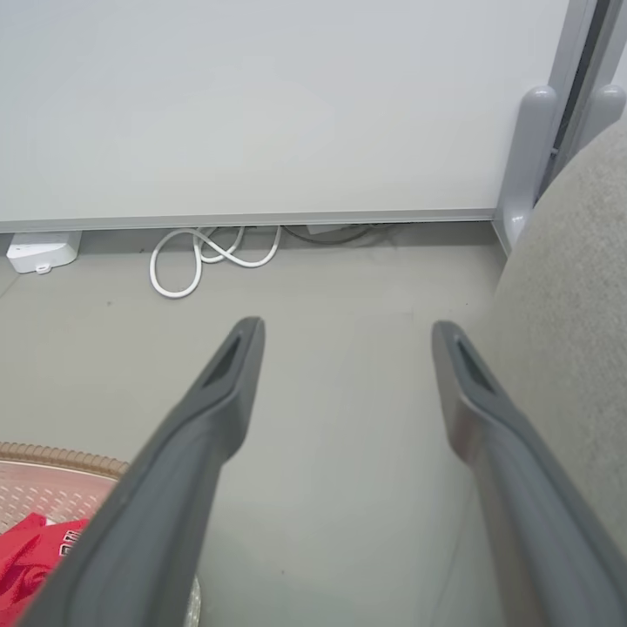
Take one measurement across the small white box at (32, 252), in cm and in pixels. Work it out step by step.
Actual size ≈ 10.3 cm
Endpoints: (6, 254), (77, 251)
Apparent size = √((77 - 6)² + (254 - 251)²) = 71 px
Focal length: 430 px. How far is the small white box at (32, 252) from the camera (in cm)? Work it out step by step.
Distance from the camera = focal length · actual size / apparent size = 430 · 10.3 / 71 = 62.4 cm
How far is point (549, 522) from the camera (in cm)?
5.8
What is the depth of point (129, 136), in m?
0.519
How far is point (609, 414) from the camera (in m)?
0.172
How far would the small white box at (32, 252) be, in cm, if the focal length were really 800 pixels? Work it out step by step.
Distance from the camera = focal length · actual size / apparent size = 800 · 10.3 / 71 = 116.1 cm
